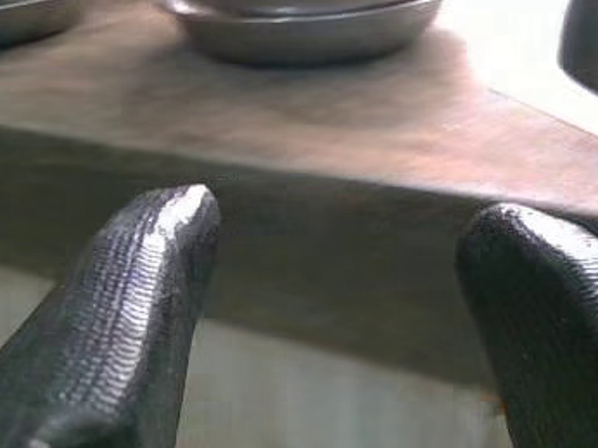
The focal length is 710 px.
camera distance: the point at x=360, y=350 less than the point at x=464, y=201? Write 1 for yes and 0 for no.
0

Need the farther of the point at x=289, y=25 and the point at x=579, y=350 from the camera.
The point at x=289, y=25

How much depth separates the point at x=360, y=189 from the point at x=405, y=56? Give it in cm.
11.8 centimetres

